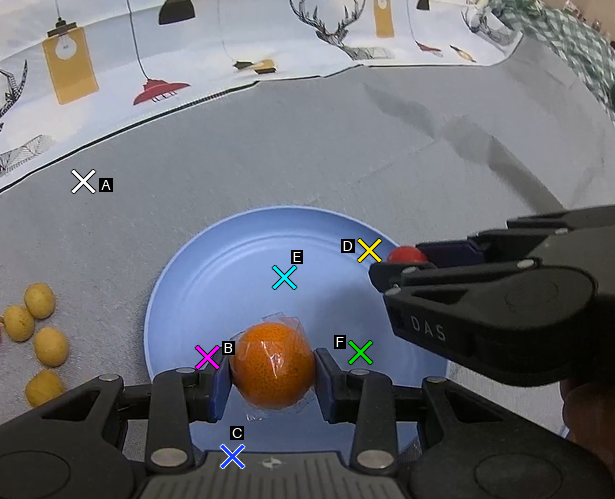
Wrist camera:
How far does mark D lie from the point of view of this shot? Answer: 0.274 m
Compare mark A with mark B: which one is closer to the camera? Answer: mark B
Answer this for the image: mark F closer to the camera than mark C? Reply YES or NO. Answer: NO
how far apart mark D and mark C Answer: 0.228 m
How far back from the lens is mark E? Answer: 0.257 m
